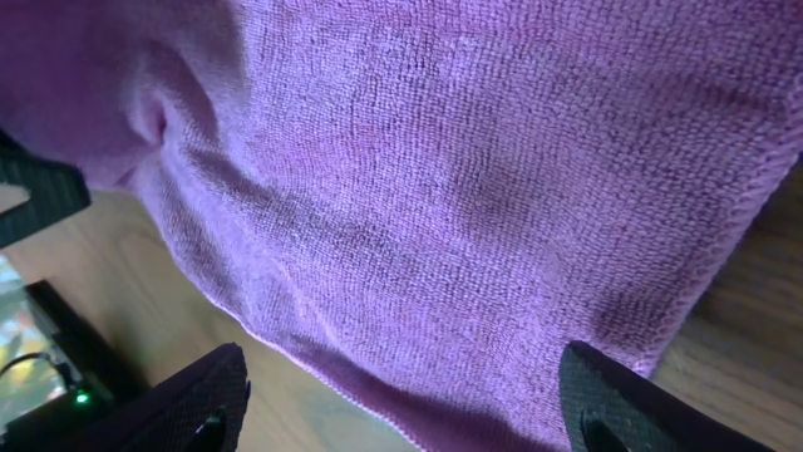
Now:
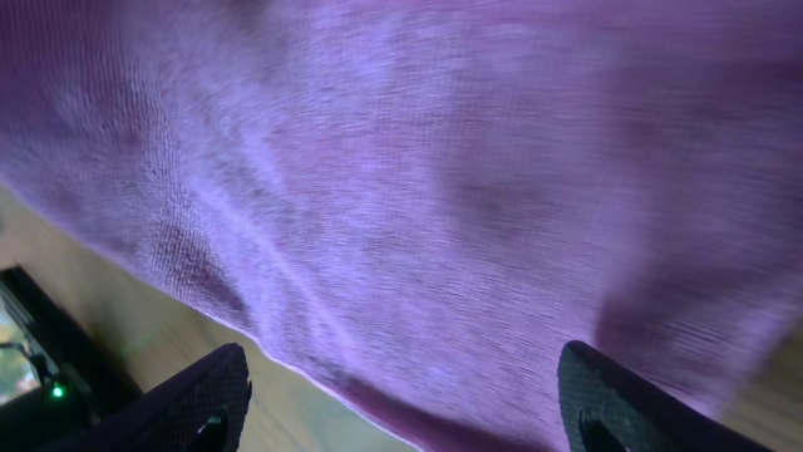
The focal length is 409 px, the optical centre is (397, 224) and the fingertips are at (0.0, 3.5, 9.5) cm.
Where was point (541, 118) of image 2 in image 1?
[496, 122]
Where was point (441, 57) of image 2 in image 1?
[401, 67]
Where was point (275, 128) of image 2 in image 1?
[258, 133]
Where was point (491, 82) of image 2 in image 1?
[447, 89]
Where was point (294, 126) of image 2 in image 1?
[275, 130]
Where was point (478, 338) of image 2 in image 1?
[439, 325]
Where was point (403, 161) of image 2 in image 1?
[373, 161]
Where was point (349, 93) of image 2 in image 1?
[324, 100]
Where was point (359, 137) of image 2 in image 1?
[334, 140]
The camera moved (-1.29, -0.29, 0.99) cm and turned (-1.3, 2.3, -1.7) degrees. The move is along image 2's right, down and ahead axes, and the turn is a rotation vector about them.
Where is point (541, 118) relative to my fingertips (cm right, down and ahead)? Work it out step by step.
Match in image 1: (496, 122)
Lens distortion: small
Without the rotation = (496, 122) rotated by (1.3, -2.3, 1.7) degrees = (482, 116)
Parallax in x = 482 − 541 = -59 px
Pixels from centre = 482 − 397 = 85 px
Depth = (focal length × move right − pixels from centre × move ahead) ÷ parallax = (409 × (-1.29) − 85 × 0.99) ÷ (-59) = (-527.61 − 84.15) ÷ (-59) = -611.76 ÷ (-59) = 10.4 cm
Right of the camera = (x − centre x) × depth ÷ focal length = (541 − 397) × 10.4 ÷ 409 = 3.7 cm
Down from the camera = (y − centre y) × depth ÷ focal length = (118 − 224) × 10.4 ÷ 409 = -2.7 cm
Offset = (right, down, depth) − fingertips = (3.7, -2.7, 10.4) − (0.0, 3.5, 9.5) = (3.7, -6.2, 0.9) cm
Would the fingertips close on that exact spot? no
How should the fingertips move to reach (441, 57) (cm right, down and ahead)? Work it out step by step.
Match in image 1: (401, 67)
Lens distortion: small
Without the rotation = (401, 67) rotated by (1.3, -2.3, 1.7) degrees = (389, 56)
Parallax in x = 389 − 441 = -52 px
Pixels from centre = 389 − 397 = -8 px
Depth = (focal length × move right − pixels from centre × move ahead) ÷ parallax = (409 × (-1.29) − (-8) × 0.99) ÷ (-52) = (-527.61 − (-7.92)) ÷ (-52) = -519.69 ÷ (-52) = 10.0 cm
Right of the camera = (x − centre x) × depth ÷ focal length = (441 − 397) × 10.0 ÷ 409 = 1.1 cm
Down from the camera = (y − centre y) × depth ÷ focal length = (57 − 224) × 10.0 ÷ 409 = -4.1 cm
Offset = (right, down, depth) − fingertips = (1.1, -4.1, 10.0) − (0.0, 3.5, 9.5) = (1.1, -7.6, 0.5) cm
Would the fingertips close on that exact spot? no
